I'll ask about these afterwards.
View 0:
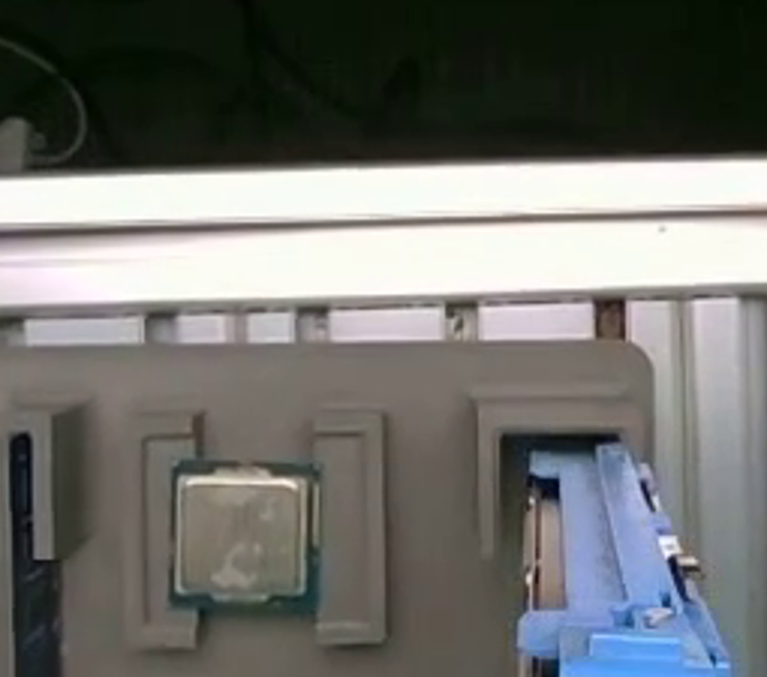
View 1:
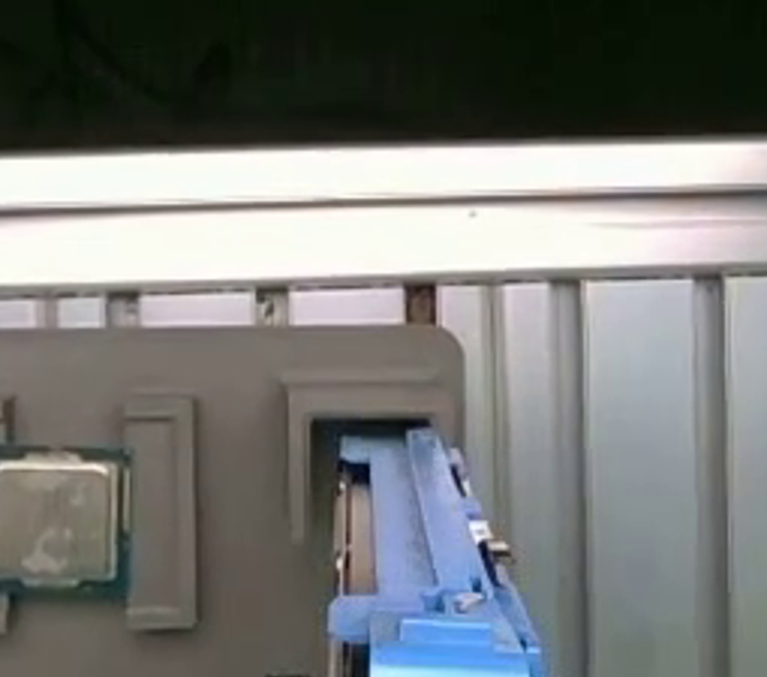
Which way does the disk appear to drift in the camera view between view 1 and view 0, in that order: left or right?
Right.
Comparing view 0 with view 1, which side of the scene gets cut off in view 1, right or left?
Left.
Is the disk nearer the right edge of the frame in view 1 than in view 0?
No.
